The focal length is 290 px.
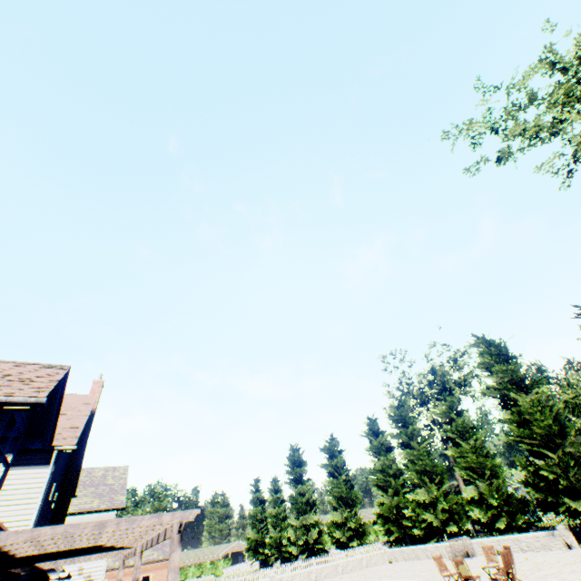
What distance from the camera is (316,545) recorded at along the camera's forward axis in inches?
1407

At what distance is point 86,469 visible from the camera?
97.6ft

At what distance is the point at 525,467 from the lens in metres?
19.5

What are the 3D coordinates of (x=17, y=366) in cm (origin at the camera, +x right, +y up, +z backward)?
(-688, -191, -732)

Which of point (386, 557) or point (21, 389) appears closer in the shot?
point (21, 389)

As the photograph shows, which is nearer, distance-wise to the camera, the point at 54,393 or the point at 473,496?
the point at 54,393

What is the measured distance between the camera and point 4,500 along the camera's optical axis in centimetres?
1077

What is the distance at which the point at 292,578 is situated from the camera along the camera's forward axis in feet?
69.6

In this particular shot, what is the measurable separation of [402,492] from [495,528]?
9.29m

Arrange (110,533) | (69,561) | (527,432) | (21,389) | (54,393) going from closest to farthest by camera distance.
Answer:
(110,533), (21,389), (54,393), (69,561), (527,432)

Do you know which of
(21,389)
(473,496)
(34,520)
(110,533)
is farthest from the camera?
(473,496)

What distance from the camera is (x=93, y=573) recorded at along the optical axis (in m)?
22.6

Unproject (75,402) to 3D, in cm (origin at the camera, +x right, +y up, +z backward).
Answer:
(-1248, -652, -1689)

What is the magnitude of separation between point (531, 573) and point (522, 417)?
1077 centimetres

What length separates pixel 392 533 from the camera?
27.1 meters

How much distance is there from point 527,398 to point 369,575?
16548 millimetres

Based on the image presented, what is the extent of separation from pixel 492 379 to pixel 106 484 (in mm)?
36070

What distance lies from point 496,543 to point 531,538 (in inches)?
92.6

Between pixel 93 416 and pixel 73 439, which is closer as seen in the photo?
pixel 73 439

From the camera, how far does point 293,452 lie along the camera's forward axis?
4350cm

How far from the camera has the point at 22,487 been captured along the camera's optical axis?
36.7 feet

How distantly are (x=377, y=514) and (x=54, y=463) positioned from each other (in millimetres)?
29786

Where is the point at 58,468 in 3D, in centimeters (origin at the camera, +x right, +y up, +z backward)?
(-1032, -793, -1292)
